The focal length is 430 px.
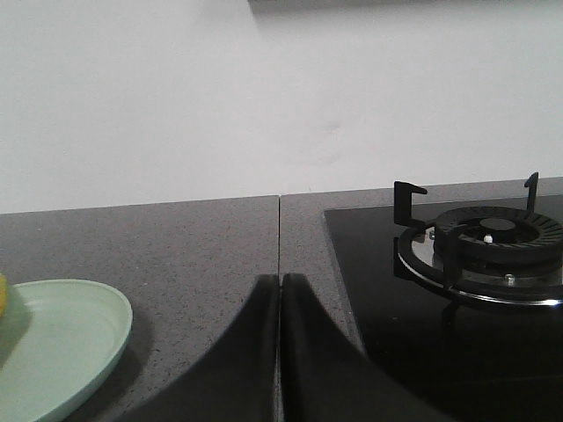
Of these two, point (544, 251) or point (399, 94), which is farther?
point (399, 94)

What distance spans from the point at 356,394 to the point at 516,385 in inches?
9.48

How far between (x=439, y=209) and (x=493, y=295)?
25.4 centimetres

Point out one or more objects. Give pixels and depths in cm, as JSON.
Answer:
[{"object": "gas hob", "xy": [483, 241], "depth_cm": 39.9}, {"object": "white wall", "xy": [264, 88], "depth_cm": 64.2}]

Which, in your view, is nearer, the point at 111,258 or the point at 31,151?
the point at 111,258

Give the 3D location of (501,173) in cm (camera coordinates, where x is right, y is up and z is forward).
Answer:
(34.2, 3.8, 68.9)

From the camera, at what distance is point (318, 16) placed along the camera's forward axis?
60.9 cm

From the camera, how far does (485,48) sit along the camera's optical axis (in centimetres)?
62.7

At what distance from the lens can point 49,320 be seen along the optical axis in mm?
349

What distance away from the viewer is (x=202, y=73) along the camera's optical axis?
63.6 centimetres

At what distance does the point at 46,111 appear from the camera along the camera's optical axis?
2.132 feet

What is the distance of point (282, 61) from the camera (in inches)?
24.75

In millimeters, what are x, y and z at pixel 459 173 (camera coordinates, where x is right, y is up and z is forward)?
(276, 38, 687)

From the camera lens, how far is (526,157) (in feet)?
2.231

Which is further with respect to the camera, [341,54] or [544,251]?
[341,54]

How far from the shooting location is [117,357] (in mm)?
285

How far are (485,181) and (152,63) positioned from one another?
538 millimetres

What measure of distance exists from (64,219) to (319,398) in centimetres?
59.8
